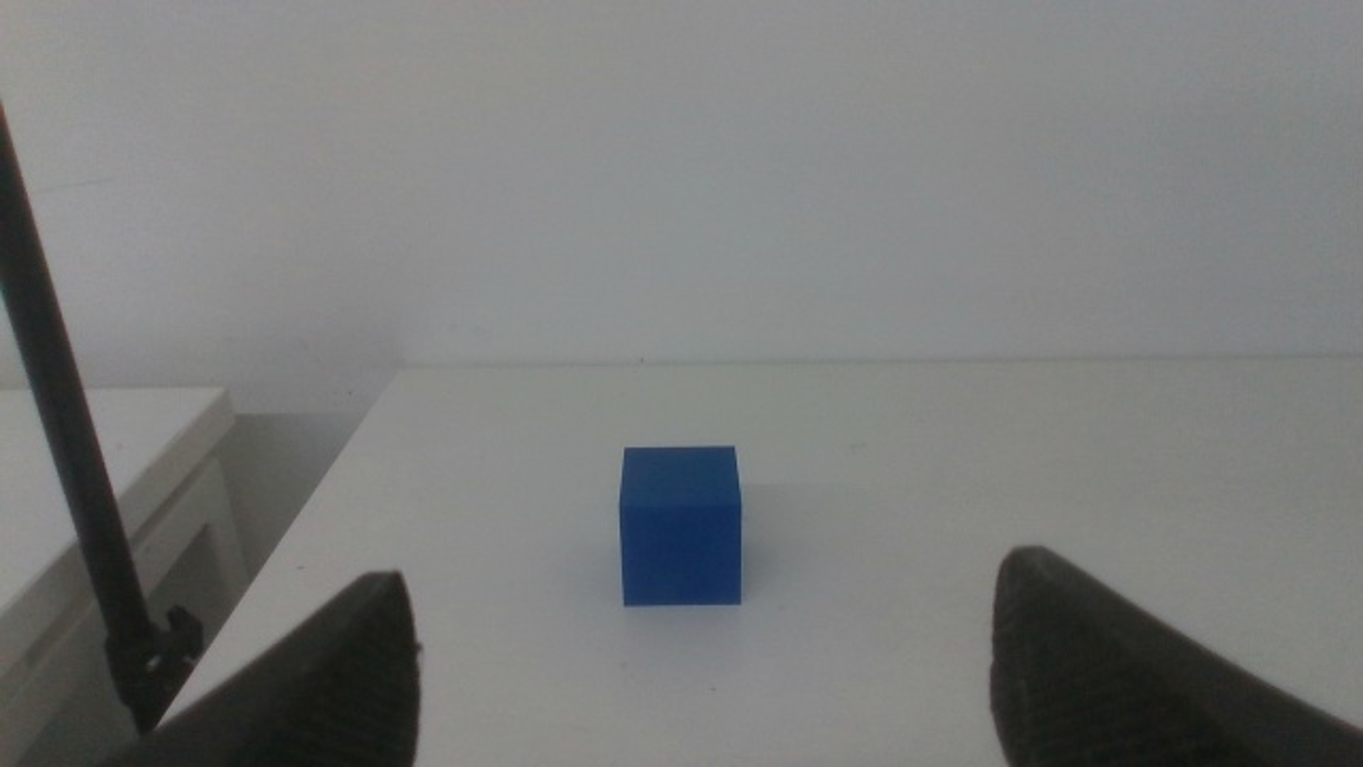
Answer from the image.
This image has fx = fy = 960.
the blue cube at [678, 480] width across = 5.0 centimeters
